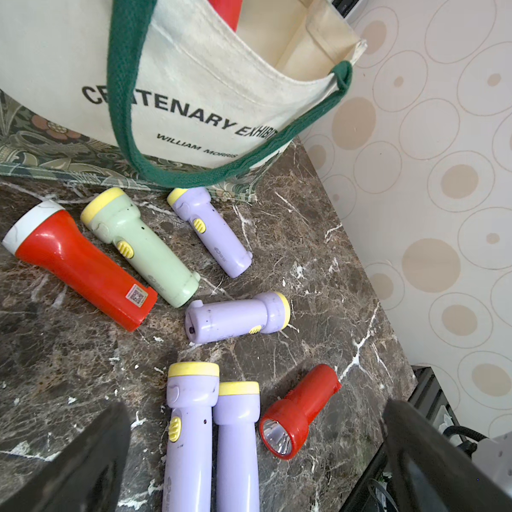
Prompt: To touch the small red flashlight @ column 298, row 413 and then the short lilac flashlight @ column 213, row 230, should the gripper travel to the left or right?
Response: left

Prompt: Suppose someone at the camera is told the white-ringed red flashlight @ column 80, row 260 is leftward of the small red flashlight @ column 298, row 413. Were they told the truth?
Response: yes

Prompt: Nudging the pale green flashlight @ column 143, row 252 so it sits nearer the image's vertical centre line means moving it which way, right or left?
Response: right

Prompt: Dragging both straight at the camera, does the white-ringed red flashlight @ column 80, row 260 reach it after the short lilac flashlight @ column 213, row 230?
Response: no

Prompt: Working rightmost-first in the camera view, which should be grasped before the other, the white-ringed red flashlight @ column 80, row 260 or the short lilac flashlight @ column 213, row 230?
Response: the short lilac flashlight

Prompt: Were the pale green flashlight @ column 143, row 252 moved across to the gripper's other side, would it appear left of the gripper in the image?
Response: no

